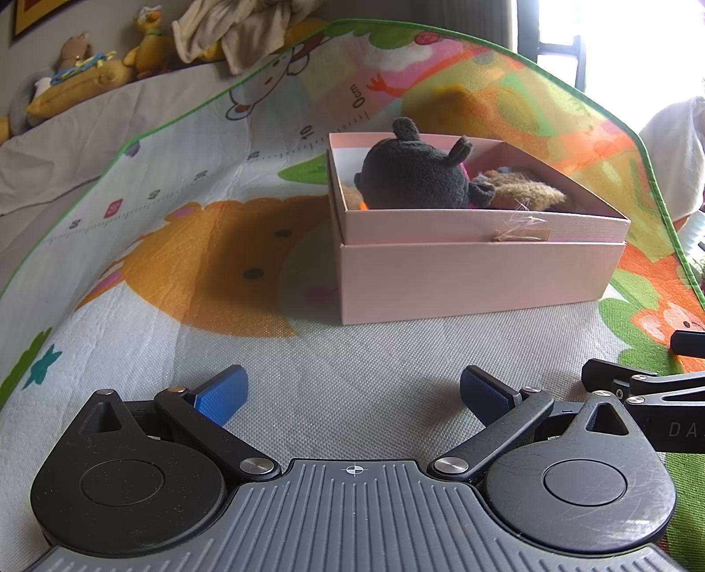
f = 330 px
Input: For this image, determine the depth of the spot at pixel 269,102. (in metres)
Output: 0.515 m
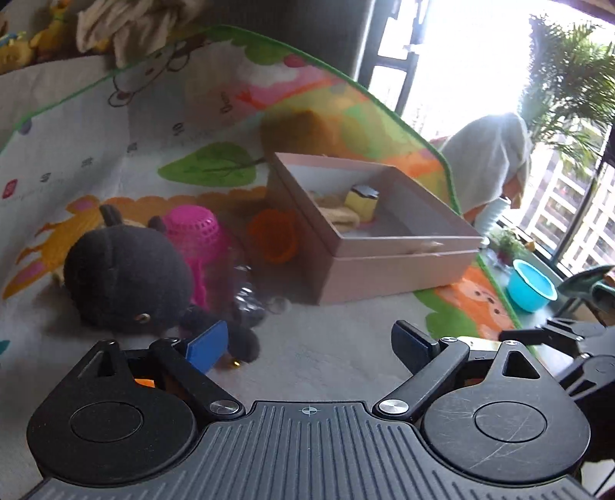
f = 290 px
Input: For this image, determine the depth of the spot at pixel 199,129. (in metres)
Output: 0.471 m
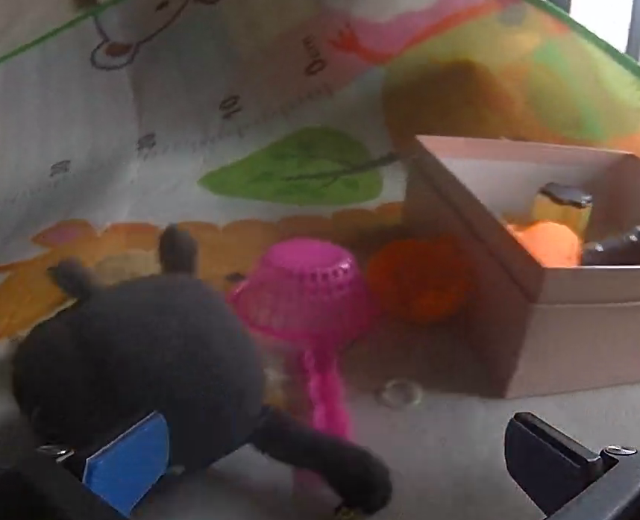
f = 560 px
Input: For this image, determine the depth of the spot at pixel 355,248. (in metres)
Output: 0.373 m
